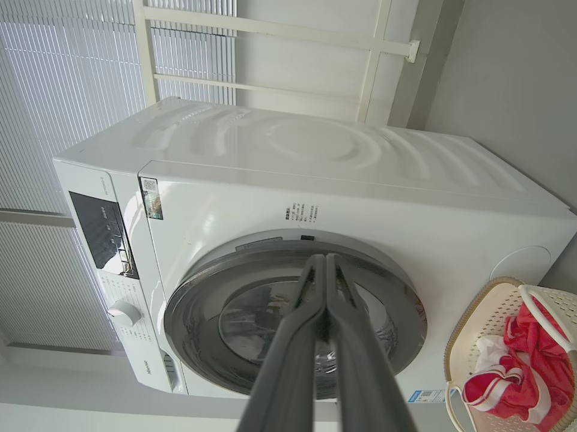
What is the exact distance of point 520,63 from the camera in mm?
601

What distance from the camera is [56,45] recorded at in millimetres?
1166

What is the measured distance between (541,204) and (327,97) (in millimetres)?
948

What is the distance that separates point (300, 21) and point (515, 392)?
1.268m

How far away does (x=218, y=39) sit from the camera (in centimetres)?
113.5

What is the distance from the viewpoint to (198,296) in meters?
0.488

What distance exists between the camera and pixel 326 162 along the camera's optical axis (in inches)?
20.12

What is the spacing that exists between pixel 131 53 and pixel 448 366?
4.788ft

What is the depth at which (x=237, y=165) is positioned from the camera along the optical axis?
0.472 m

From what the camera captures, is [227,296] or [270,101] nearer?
[227,296]

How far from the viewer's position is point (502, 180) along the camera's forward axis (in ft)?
1.675

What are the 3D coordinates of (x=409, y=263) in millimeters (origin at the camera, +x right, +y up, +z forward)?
(198, -79, 474)

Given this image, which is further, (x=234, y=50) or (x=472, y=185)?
(x=234, y=50)

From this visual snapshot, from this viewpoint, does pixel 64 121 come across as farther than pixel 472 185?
Yes

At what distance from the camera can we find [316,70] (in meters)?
1.183

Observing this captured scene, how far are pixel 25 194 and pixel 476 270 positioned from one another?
1.958 m

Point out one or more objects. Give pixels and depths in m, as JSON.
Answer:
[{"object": "machine", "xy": [322, 179], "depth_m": 0.454}]

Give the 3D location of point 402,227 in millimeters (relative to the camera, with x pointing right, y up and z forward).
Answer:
(174, -18, 439)
